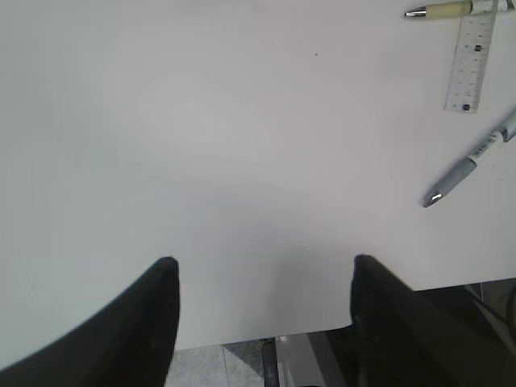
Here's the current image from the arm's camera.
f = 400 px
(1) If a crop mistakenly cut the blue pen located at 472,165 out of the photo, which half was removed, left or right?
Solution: Right.
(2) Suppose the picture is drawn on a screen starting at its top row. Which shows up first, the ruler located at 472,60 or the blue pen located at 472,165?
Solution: The ruler.
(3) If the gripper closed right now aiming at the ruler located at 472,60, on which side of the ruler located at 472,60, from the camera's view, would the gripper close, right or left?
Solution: Left.
